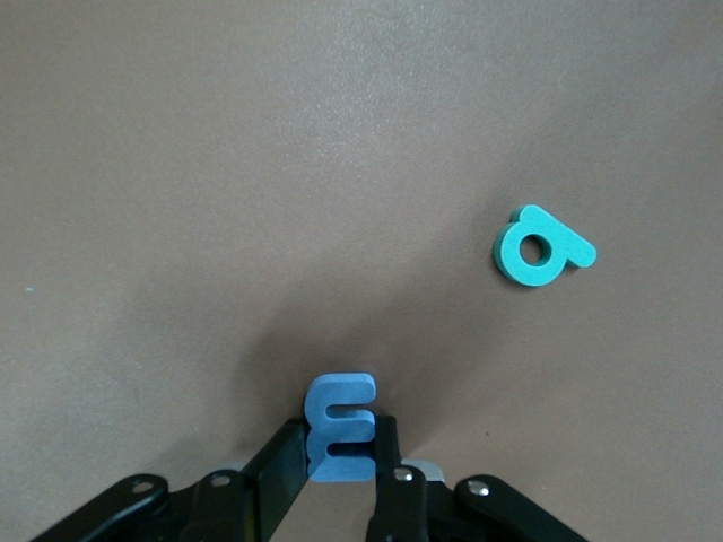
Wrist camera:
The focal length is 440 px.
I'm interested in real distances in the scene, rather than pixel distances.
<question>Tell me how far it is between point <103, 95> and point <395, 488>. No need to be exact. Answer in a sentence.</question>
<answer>In the real scene, point <103, 95> and point <395, 488> are separated by 14 centimeters, point to point.</answer>
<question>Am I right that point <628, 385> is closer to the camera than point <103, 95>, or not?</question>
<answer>no</answer>
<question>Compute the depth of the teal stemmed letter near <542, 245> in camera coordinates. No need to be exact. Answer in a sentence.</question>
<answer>Along the camera's viewing axis, the teal stemmed letter near <542, 245> is 15 centimeters out.</answer>
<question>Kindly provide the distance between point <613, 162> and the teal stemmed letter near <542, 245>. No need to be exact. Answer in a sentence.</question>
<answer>Taking depth into account, point <613, 162> and the teal stemmed letter near <542, 245> are 4 centimeters apart.</answer>
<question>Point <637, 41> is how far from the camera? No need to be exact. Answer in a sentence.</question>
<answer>From the lens, point <637, 41> is about 15 centimeters away.</answer>
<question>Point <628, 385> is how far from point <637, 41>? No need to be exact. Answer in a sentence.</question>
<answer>The Euclidean distance from point <637, 41> to point <628, 385> measures 12 centimeters.</answer>
